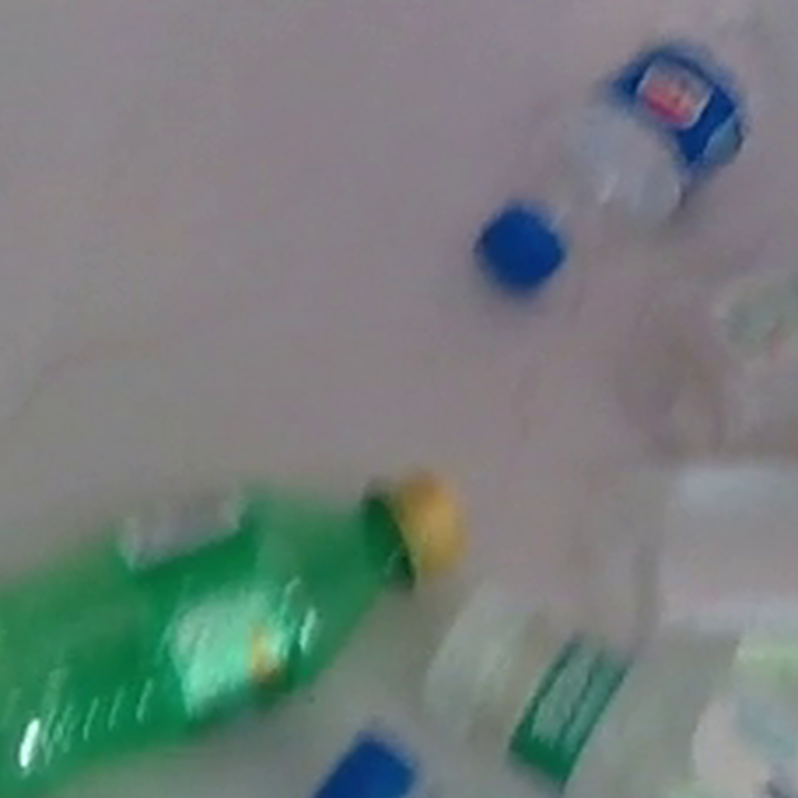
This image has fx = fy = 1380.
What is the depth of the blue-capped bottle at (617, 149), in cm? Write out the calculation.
Physical size ≈ 5.4 cm
Edges: (580, 102), (670, 215)
Size in pixels = √((670 - 580)² + (215 - 102)²) = 144 px
Depth = focal length · physical size / size in pixels = 1380 · 5.4 / 144 = 51.8 cm
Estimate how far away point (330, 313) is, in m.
0.49
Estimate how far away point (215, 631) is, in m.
0.35
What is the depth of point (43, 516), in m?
0.42
